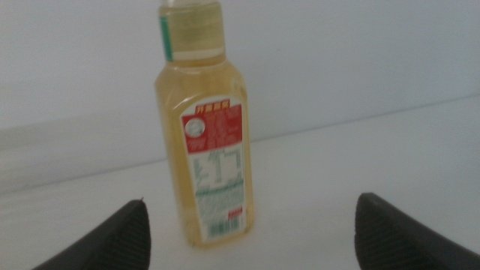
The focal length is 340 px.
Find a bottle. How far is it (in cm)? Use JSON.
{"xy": [199, 83], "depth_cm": 21.0}
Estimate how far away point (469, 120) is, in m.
0.47
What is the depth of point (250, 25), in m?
0.37
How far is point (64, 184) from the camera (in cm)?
37.0
